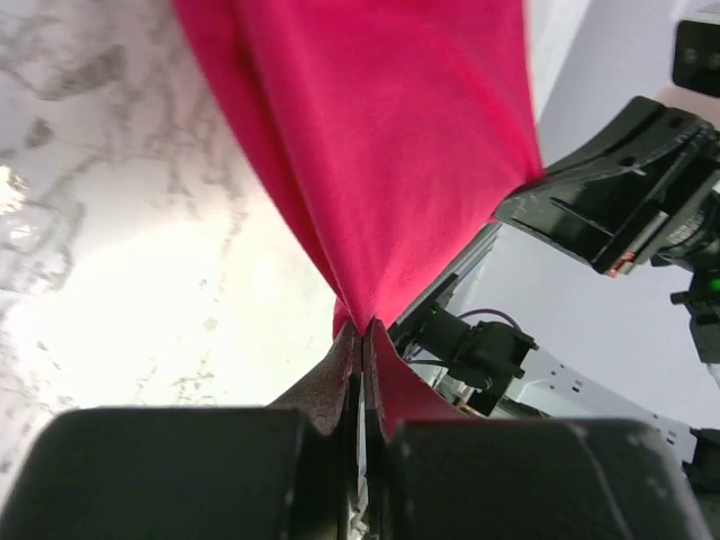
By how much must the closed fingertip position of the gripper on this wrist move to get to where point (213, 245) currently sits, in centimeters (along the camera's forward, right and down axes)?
(5.3, -6.9, -3.0)

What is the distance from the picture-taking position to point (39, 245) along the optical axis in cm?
13.6

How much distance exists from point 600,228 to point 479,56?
0.424 feet

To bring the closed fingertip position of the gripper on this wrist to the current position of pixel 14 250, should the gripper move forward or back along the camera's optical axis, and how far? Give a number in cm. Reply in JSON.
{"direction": "back", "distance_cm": 1.9}

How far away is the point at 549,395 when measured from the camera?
52.3 centimetres

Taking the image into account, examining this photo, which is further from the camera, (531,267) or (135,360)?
(531,267)

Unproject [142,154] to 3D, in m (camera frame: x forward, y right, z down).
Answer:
(0.149, -0.076, -0.040)

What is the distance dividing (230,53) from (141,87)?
32 mm

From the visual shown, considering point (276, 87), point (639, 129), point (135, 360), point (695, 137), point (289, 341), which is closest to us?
point (276, 87)

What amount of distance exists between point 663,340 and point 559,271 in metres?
0.199

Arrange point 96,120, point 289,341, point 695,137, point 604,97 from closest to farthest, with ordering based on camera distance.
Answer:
point 96,120 < point 695,137 < point 289,341 < point 604,97

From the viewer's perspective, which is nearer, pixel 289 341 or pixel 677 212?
pixel 677 212

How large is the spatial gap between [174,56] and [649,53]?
26.44 inches

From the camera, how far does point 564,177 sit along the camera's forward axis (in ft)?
0.847

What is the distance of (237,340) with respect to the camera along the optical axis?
0.259 m

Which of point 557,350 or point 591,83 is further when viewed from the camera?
point 557,350

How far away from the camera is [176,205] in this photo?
6.78 inches

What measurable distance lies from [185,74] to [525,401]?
0.516m

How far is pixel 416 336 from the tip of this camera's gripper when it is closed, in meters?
0.466

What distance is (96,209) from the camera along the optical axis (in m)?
0.145

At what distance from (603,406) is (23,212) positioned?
0.580 m

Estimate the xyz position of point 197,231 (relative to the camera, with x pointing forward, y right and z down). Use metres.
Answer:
(0.189, -0.072, -0.017)

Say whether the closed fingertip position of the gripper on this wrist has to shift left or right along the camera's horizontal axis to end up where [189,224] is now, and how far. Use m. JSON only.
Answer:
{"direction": "left", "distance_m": 0.072}

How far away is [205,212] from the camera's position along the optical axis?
187mm

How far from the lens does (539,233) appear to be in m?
0.269

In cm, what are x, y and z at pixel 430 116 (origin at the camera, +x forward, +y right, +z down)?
(20.9, 3.0, -7.4)

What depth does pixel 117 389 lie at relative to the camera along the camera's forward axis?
19.6 cm
